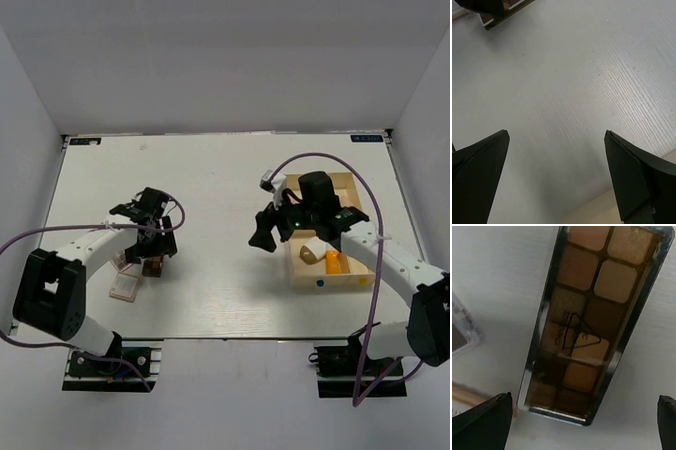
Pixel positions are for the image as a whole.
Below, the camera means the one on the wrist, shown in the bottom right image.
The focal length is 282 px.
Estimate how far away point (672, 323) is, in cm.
16.2
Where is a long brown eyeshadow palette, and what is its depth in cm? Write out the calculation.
Position in the image: (595, 309)
Endpoints: (541, 298), (635, 323)
Apparent span = √((635 - 541)² + (323 - 298)²) = 97 px
Physical span ≈ 5.3 cm
Distance = focal length × physical span / apparent span = 282 × 5.3 / 97 = 15.4 cm
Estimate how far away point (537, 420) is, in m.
0.202
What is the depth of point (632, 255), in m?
0.138
